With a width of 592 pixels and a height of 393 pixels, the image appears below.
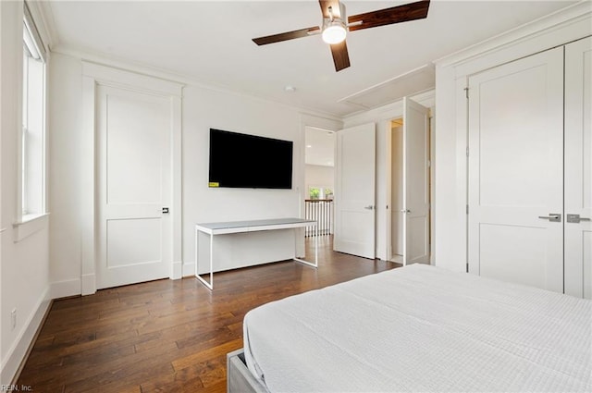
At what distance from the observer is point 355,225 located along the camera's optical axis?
498cm

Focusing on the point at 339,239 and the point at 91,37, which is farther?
the point at 339,239

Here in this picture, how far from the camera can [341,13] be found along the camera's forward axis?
6.00 feet

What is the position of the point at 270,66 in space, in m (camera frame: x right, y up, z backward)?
(-0.30, 1.55, -3.23)

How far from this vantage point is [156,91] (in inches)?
133

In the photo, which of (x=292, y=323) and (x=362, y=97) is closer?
(x=292, y=323)

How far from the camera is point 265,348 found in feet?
3.42

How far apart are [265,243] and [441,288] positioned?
3053mm

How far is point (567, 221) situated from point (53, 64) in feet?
16.7

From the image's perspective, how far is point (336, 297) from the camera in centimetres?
142

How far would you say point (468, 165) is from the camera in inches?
114

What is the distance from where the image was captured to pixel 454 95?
300cm

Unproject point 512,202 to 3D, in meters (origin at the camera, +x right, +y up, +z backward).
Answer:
(2.08, -0.05, -2.61)

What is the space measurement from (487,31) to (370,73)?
1224 millimetres

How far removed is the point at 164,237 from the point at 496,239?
3783mm

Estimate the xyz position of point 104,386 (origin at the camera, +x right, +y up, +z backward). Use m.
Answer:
(-1.11, -1.11, -1.58)

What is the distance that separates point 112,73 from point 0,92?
1835mm

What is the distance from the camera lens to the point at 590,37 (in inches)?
86.8

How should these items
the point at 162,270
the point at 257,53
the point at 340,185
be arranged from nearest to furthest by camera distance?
the point at 257,53 → the point at 162,270 → the point at 340,185

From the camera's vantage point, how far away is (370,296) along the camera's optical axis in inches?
56.3

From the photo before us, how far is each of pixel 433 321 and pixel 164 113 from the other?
3.61 meters

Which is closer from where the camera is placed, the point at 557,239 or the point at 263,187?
the point at 557,239

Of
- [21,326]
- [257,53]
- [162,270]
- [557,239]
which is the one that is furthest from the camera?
[162,270]
